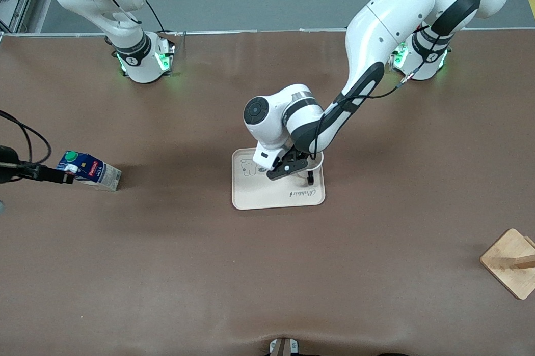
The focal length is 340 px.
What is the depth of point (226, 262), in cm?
104.4
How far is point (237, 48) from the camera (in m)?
1.322
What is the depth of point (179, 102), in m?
1.252
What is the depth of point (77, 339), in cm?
97.3
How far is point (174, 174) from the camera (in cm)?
115.1
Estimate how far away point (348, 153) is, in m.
1.163
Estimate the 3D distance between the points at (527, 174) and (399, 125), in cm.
44.7
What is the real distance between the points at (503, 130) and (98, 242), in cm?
142.7
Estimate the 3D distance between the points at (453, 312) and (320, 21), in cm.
210.7
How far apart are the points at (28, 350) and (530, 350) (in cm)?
141.7
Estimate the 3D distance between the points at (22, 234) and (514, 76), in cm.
182.6
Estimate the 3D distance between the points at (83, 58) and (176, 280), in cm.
97.0
